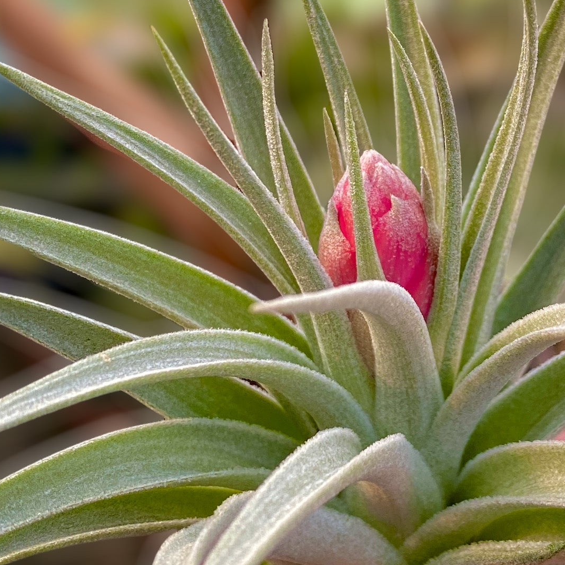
Input: How far off is the pink bloom from whoever took this picture? Say it as you would aloud.
Output: two hundred two millimetres
Input: How about the pink bloom, does it exceed 30 millimetres across? Answer yes or no.
Output: no
